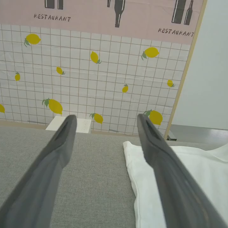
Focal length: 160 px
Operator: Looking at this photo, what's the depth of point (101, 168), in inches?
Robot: 11.8 in
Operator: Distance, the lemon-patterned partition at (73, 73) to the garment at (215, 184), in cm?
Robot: 75.0 cm
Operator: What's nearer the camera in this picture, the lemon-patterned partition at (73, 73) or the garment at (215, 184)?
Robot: the garment
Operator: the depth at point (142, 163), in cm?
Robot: 32.0 cm
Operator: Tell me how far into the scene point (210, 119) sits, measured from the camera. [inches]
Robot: 46.5 in
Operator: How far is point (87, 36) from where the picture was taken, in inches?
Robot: 29.4 in
